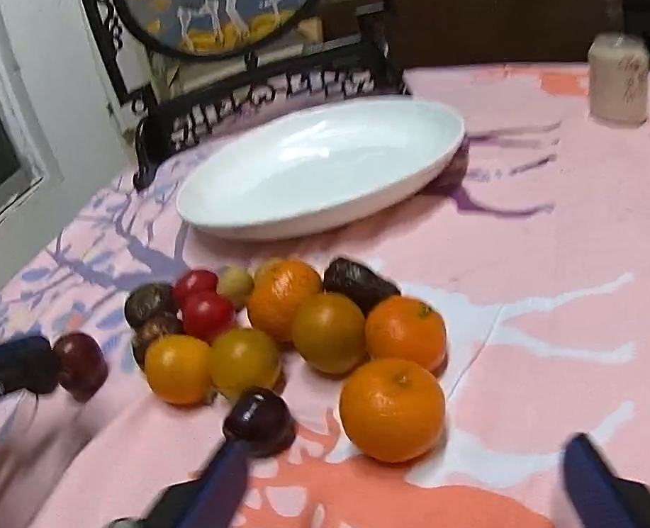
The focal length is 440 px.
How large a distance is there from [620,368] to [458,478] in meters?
0.088

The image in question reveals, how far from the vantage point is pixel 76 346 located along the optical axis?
0.249 metres

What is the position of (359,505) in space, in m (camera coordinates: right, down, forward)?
(0.010, 0.091, 0.148)

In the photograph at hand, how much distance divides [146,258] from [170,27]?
1.148 feet

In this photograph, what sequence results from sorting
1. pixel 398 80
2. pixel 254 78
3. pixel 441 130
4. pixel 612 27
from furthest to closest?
pixel 612 27 → pixel 254 78 → pixel 398 80 → pixel 441 130

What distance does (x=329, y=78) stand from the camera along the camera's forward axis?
57.4 centimetres

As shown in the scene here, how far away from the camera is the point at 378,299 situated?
0.211 meters

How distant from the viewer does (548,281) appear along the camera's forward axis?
21.2 cm

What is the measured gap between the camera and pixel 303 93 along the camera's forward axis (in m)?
0.583

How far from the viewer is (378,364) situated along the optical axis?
0.535 ft

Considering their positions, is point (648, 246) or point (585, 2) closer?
point (648, 246)

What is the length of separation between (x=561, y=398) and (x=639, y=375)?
39 millimetres

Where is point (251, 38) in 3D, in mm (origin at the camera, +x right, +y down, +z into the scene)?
(-111, -307, 535)

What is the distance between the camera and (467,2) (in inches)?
39.62

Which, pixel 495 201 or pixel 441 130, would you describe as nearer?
pixel 495 201

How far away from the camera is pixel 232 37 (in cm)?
53.2

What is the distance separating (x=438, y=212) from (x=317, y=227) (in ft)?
0.281

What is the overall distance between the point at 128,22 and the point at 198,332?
0.502 m

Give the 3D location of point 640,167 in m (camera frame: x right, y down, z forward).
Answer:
(0.245, -0.087, 0.277)

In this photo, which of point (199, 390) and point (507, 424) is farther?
point (199, 390)

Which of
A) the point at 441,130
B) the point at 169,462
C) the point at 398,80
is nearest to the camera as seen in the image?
the point at 169,462

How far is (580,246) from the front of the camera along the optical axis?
0.225 m

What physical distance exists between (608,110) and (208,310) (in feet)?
1.334
